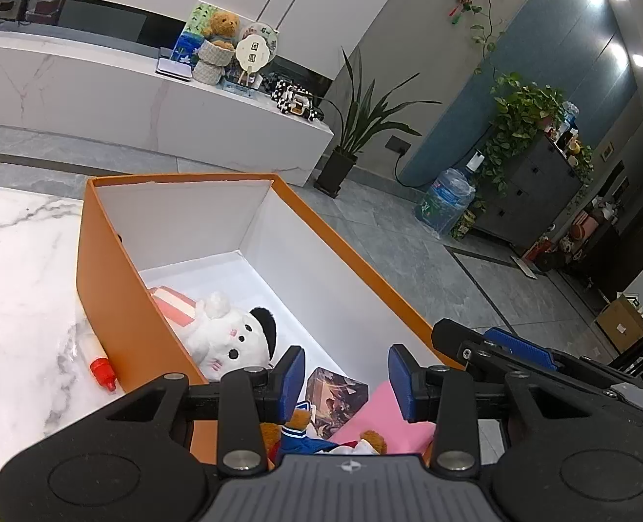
<question>Report the depth value at pixel (519, 325).</question>
<answer>~1.822 meters</answer>
<question>distance pixel (249, 181) and the small red-capped bottle at pixel (99, 363)</question>
<answer>~0.211 meters</answer>
<question>What is the direct line distance between pixel (588, 75) and pixel (296, 214)?</question>
<answer>~3.105 meters</answer>
<question>Ranking the small red-capped bottle at pixel (99, 363) and pixel (296, 214) by distance from the camera, which comes out farther?</question>
<answer>pixel (296, 214)</answer>
<question>What's the range from the camera to pixel (124, 169)?</question>
<answer>~1.089 meters</answer>
<question>Which is at less depth: pixel (588, 75) or pixel (249, 181)?</question>
<answer>pixel (249, 181)</answer>
<question>Out of pixel (139, 140) and pixel (483, 250), which one is the farther away?</question>
<answer>pixel (483, 250)</answer>
